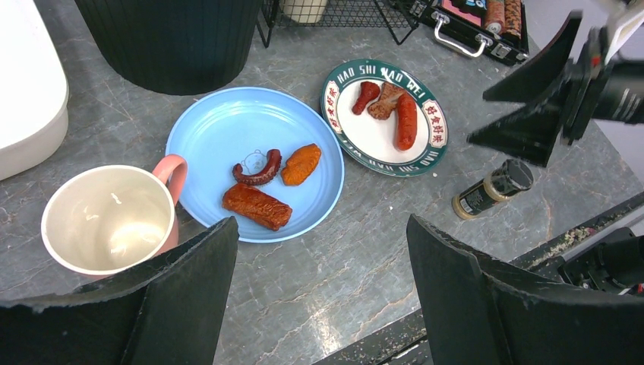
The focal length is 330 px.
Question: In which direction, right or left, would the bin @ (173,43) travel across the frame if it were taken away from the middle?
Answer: left

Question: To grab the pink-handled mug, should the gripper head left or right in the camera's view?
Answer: left

